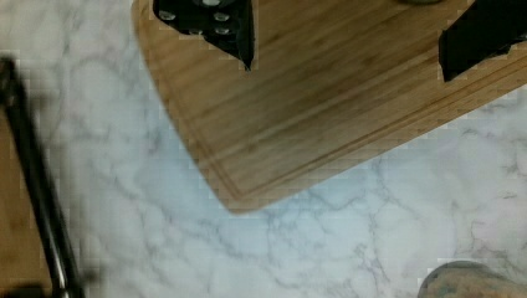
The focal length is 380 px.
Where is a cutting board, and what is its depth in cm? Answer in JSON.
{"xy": [343, 92], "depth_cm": 40.7}
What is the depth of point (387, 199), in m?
0.411
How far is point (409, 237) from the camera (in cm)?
40.5
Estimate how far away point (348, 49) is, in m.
0.408
